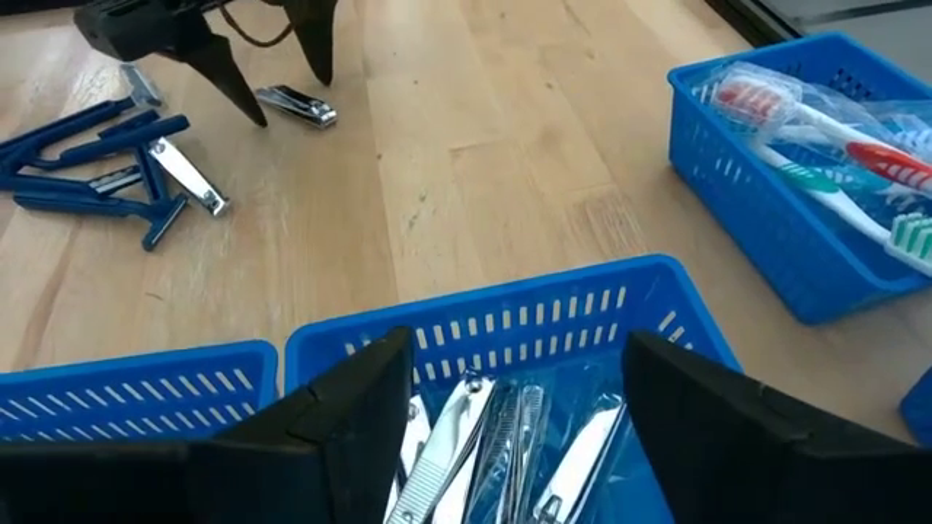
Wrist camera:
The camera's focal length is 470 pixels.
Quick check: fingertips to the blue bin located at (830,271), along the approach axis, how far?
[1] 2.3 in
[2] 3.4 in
2
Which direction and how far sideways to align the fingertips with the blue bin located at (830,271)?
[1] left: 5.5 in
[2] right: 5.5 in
2
